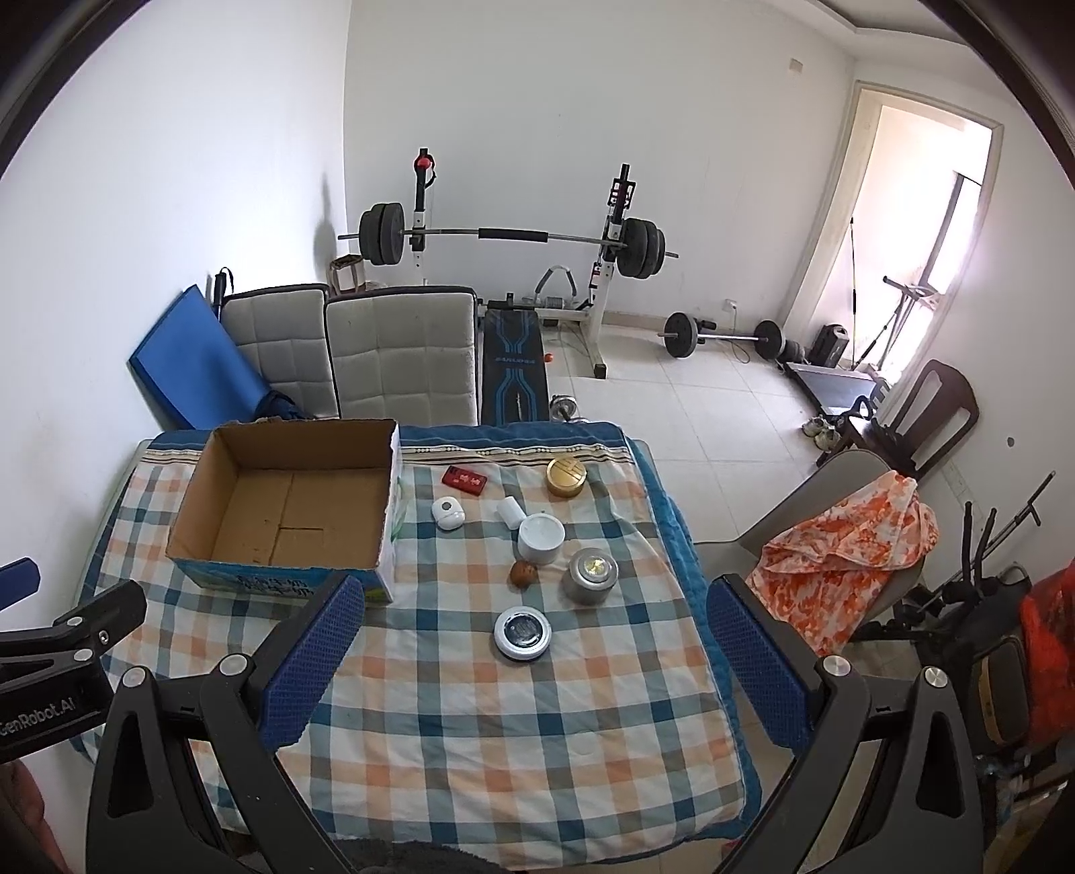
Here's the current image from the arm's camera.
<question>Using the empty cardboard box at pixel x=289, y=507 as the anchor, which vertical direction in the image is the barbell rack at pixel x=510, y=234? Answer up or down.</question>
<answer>up</answer>
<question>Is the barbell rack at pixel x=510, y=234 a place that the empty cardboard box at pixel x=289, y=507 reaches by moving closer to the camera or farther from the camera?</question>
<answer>farther</answer>
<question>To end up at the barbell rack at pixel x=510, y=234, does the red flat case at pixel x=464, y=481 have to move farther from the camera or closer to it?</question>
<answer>farther</answer>
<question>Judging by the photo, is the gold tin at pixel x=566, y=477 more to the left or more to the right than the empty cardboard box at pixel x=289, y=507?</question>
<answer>right</answer>
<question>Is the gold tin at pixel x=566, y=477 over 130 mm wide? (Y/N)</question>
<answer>N</answer>
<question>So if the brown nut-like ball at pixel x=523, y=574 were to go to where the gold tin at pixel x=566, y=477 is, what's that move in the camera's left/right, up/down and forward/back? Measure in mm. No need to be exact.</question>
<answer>59 right / 109 up / 108 forward</answer>
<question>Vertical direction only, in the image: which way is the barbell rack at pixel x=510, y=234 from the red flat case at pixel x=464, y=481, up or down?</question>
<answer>up</answer>
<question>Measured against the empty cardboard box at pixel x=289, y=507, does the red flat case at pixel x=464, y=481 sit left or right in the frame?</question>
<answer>right</answer>
